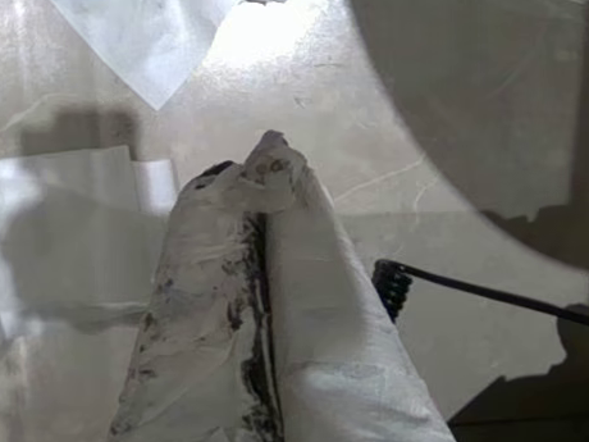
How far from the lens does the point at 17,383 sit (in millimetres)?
587

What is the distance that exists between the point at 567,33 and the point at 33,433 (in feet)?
1.54

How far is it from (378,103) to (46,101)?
0.738ft

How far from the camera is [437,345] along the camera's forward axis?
0.62 m

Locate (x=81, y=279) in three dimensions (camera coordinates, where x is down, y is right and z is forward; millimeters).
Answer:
(42, -152, 578)

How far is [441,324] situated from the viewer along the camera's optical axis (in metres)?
0.62

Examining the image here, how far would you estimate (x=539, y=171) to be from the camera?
0.60 m

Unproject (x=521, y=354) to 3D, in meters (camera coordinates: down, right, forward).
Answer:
(0.097, 0.162, 0.628)

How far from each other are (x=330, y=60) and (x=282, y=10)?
0.05 meters

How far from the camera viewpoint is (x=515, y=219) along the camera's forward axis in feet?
1.98

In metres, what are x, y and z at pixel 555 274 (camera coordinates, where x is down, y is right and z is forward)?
(0.038, 0.181, 0.617)

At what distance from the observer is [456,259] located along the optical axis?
606mm

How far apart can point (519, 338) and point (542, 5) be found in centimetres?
23.2

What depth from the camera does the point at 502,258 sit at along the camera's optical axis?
0.61 m

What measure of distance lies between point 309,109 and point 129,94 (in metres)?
0.12

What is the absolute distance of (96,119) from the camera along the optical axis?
556mm

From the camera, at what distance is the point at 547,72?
0.59 metres

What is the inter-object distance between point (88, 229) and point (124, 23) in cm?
14.3
